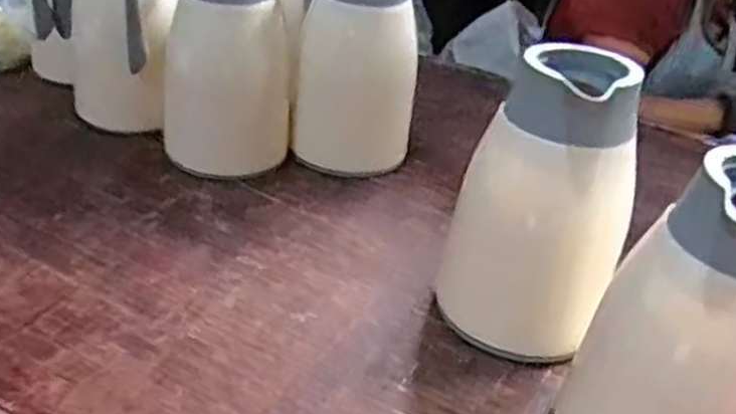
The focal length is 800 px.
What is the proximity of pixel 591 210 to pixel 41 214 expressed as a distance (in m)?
0.485

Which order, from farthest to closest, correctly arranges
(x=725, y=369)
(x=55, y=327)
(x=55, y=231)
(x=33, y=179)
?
1. (x=33, y=179)
2. (x=55, y=231)
3. (x=55, y=327)
4. (x=725, y=369)

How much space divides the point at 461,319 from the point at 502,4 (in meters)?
1.421

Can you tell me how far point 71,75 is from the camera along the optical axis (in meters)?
0.902

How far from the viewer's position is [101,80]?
0.873 meters

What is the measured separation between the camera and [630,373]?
0.561m

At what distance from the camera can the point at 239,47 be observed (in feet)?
2.510

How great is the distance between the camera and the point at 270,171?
2.791ft

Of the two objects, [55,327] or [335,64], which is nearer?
[55,327]

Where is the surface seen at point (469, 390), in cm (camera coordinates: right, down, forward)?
(7.7, 14.3, 63.4)

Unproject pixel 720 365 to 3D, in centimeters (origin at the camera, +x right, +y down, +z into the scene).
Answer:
(22.1, 10.1, 53.7)

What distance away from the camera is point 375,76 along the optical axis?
32.81 inches

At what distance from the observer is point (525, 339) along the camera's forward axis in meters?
0.665

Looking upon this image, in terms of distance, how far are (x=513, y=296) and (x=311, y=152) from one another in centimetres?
29.9

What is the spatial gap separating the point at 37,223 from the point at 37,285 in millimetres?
85

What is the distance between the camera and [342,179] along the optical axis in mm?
861

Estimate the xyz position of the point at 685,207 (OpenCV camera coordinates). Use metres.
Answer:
(0.194, 0.001, 0.521)

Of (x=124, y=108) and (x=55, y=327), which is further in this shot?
(x=124, y=108)

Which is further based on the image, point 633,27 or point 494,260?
point 633,27

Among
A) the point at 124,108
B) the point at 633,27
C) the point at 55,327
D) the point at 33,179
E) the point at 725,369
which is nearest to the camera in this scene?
the point at 725,369

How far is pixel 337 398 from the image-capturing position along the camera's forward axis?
0.608m

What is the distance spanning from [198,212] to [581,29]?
3.060 feet

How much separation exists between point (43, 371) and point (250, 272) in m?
0.205
